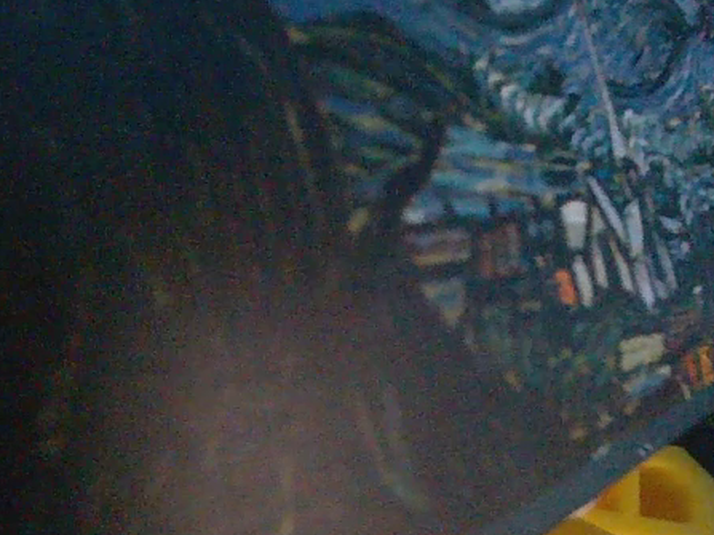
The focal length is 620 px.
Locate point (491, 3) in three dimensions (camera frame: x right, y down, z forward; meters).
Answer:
(0.014, -0.027, 0.064)

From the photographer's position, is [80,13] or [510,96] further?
[510,96]

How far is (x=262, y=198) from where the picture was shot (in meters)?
0.046

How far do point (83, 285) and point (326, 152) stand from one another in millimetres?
21

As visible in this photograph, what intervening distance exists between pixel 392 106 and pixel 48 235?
0.030m

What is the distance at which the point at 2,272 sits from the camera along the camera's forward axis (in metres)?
0.037

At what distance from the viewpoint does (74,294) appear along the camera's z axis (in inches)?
1.53

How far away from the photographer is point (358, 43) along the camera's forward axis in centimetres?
5.4

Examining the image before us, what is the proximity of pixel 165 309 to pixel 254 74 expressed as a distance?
0.019 metres

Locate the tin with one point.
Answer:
(575, 141)

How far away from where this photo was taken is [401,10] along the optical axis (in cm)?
5.7

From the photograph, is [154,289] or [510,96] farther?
[510,96]

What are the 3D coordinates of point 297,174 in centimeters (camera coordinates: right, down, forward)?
(-0.5, -0.7, 4.8)

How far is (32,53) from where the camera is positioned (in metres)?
0.040

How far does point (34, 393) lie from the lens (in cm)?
3.7

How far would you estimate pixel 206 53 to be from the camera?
0.150 feet
